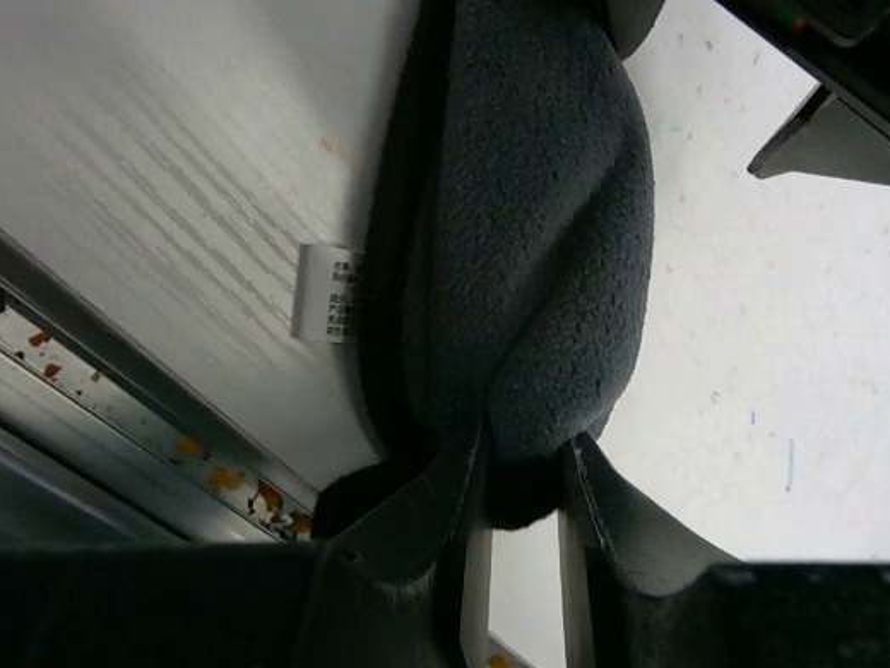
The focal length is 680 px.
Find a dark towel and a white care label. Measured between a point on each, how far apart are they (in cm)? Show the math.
Dark towel: pixel (516, 214), depth ≈ 14.3 cm
White care label: pixel (326, 304), depth ≈ 14.6 cm
Difference in the image plane ≈ 4.5 cm
Depth difference = 14.6 - 14.3 = 0.3 cm
Straight-line distance = √(difference in the image plane² + depth difference²) = √(4.5² + 0.3²) = 4.5 cm
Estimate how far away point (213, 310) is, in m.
0.131
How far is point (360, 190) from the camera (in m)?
0.148
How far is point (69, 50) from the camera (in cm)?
11.1
